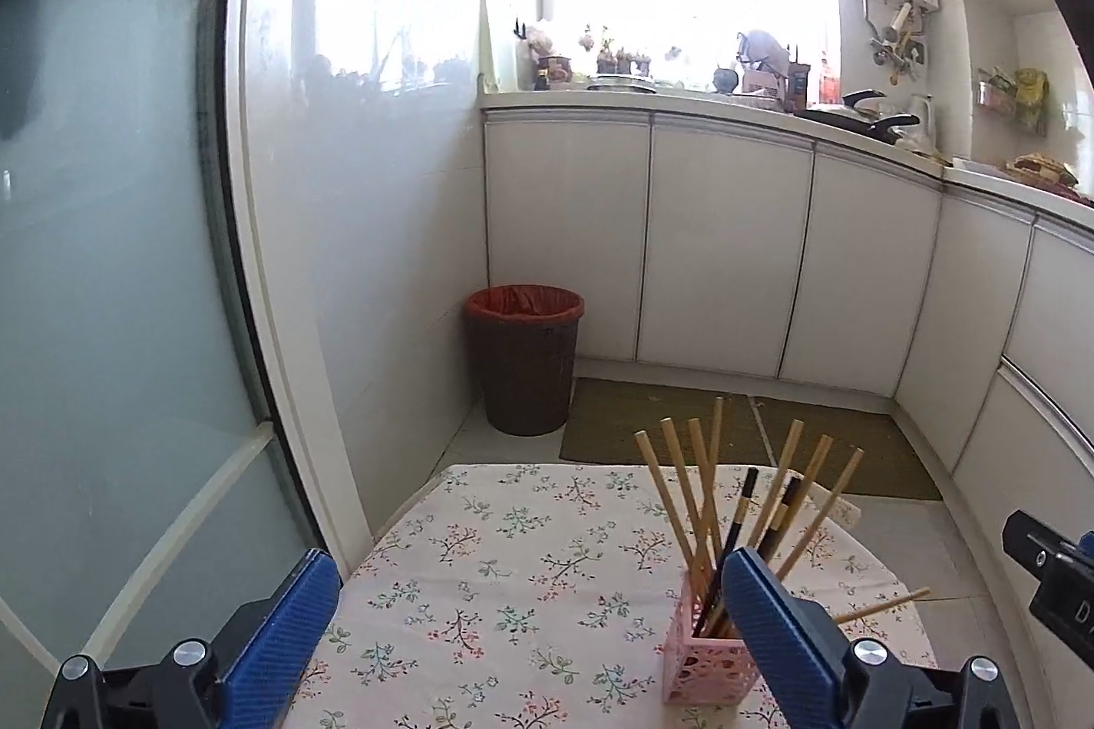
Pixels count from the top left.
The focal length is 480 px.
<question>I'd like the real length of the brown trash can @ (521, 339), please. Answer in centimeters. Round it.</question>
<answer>Somewhere around 37 cm.</answer>
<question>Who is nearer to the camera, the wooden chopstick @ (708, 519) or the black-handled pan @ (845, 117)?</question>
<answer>Pretty sure it's the wooden chopstick.</answer>
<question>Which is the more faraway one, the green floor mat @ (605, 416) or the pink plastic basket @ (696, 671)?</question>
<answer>The green floor mat is further.</answer>
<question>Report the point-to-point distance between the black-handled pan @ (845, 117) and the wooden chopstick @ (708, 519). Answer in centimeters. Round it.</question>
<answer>About 125 cm apart.</answer>
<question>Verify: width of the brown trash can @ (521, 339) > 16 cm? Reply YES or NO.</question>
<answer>YES</answer>
